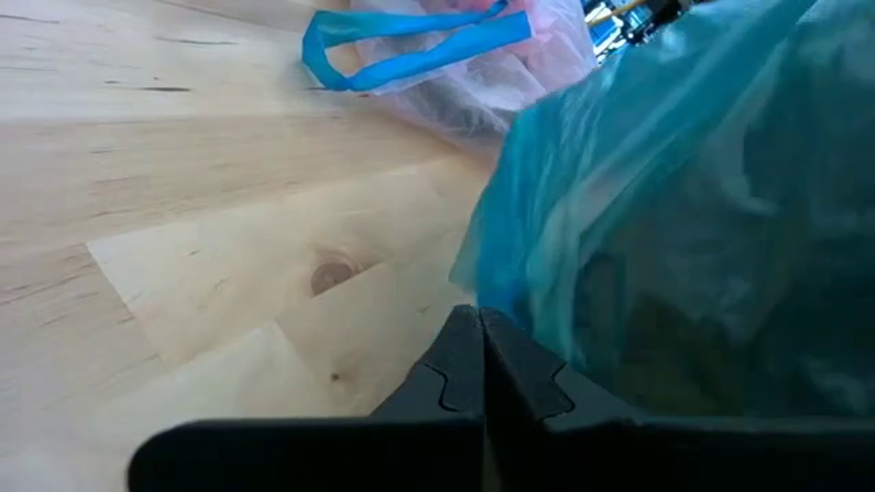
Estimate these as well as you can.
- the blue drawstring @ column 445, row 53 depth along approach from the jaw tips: 19.2 centimetres.
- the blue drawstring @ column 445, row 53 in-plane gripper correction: 0.9 centimetres to the left, 7.6 centimetres up.
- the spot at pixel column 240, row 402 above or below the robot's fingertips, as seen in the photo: Below.
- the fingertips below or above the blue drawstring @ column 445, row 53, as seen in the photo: Below.
